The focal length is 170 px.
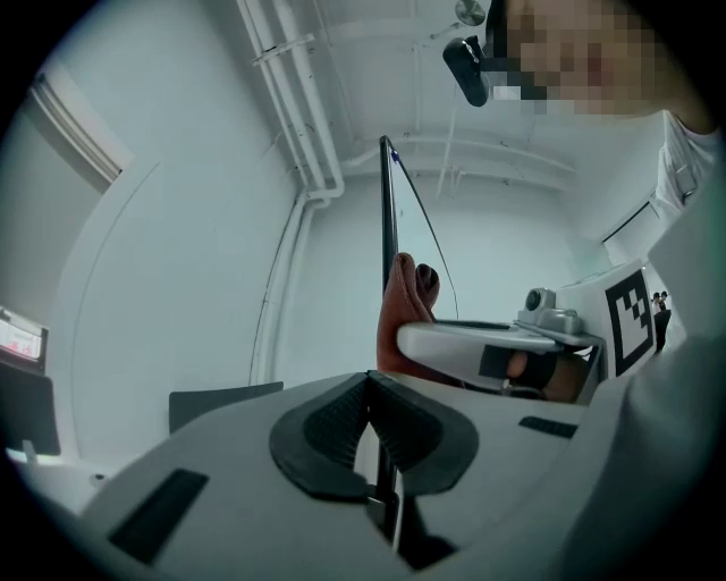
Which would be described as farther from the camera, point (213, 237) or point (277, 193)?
point (277, 193)

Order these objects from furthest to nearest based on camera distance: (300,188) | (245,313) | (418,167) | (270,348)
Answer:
(418,167)
(300,188)
(270,348)
(245,313)

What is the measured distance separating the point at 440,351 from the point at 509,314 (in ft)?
6.02

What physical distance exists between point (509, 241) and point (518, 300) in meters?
0.72

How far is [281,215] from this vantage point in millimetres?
1392

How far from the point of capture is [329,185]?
5.632ft

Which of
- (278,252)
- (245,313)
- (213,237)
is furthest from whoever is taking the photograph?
(278,252)

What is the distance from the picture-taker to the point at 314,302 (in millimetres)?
1523

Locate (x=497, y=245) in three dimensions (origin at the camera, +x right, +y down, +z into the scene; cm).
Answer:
(148.6, -49.1, 159.7)

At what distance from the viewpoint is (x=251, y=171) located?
95.5 cm

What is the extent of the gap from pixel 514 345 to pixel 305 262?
1.79 meters

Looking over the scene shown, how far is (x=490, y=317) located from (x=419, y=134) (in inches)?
84.56

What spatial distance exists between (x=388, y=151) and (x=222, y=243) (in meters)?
1.02

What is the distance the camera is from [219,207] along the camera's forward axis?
76.5 cm

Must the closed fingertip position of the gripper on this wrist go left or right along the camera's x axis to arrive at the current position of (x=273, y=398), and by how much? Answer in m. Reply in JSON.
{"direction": "left", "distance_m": 0.055}

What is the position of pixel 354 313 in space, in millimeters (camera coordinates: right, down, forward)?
(-82, 207, 1446)

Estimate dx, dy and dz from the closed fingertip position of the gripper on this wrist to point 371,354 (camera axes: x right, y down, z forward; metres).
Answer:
(0.051, 0.464, 1.197)

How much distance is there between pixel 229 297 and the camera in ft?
2.89

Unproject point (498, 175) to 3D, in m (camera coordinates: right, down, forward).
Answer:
(1.643, -1.401, 1.538)

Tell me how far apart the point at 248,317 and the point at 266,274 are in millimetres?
365

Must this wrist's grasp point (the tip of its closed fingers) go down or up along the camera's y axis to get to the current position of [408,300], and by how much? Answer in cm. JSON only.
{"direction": "up", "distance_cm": 4.5}

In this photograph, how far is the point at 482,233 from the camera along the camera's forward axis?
1677 mm

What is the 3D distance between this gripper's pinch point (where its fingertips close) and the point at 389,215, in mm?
197

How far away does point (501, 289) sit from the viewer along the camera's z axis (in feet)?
4.70

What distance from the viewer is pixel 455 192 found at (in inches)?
73.20

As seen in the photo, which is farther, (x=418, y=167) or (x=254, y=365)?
(x=418, y=167)

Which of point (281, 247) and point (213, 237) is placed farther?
point (281, 247)
